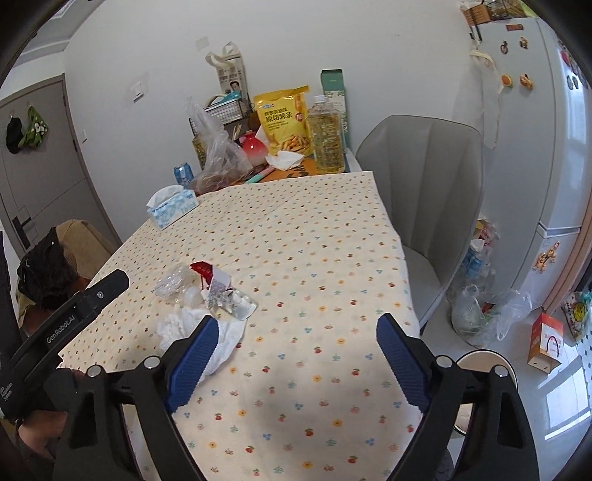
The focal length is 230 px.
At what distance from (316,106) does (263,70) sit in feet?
1.692

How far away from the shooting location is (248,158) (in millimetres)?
722

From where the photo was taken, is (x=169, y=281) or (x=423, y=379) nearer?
(x=423, y=379)

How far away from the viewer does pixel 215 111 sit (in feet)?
2.553

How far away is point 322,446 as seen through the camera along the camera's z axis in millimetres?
139

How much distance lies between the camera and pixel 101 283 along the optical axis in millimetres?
124

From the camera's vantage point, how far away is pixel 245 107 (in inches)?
31.90

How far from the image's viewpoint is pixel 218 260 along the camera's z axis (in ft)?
1.218

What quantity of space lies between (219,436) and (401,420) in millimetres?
165

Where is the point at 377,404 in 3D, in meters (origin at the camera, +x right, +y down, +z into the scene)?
(0.072, 0.133, 0.159)

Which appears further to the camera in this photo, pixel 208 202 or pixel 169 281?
pixel 208 202

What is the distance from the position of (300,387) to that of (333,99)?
3.134 feet

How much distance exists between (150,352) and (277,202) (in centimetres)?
40.2

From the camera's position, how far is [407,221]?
73.1cm

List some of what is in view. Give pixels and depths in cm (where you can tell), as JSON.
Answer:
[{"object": "red wrapper", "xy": [204, 270], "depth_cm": 28.7}, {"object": "grey chair", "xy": [426, 207], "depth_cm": 64.7}, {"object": "fridge", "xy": [537, 148]}, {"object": "tissue", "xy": [174, 326], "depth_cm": 23.5}, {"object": "trash bin", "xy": [481, 361]}]

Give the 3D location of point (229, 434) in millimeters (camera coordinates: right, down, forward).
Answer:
(-62, 168, 154)

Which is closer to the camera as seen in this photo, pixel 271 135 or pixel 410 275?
pixel 410 275

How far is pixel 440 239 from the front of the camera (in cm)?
60.9
